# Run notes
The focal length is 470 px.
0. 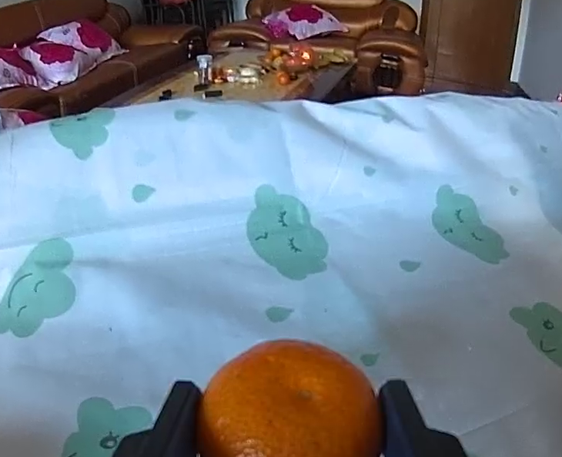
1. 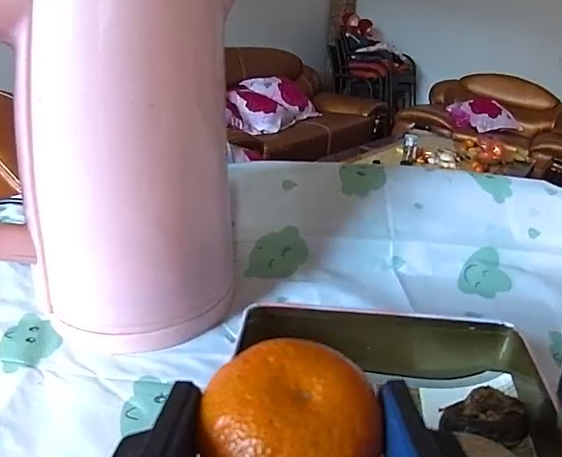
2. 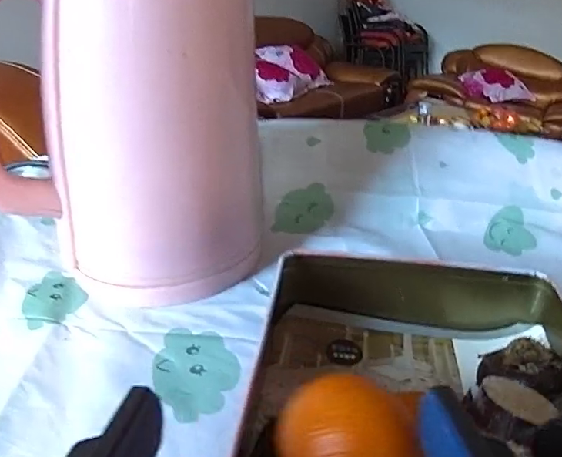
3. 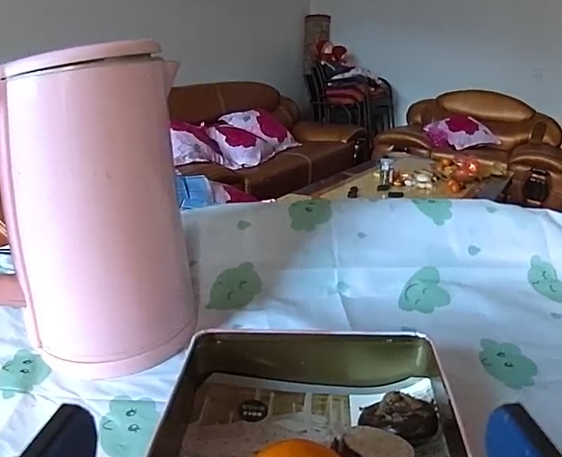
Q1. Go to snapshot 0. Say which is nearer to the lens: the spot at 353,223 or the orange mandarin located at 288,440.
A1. Closer: the orange mandarin located at 288,440

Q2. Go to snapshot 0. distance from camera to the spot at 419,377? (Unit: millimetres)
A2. Approximately 190 mm.

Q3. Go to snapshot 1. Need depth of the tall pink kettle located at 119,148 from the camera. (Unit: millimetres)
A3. Somewhere near 236 mm.

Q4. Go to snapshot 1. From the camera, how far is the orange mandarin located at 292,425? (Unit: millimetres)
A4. Maybe 95 mm.

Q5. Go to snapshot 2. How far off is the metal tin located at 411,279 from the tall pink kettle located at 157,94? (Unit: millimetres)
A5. ~165 mm

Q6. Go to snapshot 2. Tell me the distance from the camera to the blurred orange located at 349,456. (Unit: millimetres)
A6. It's about 116 mm away.

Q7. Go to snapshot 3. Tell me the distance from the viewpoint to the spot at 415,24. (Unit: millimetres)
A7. 4110 mm, roughly.

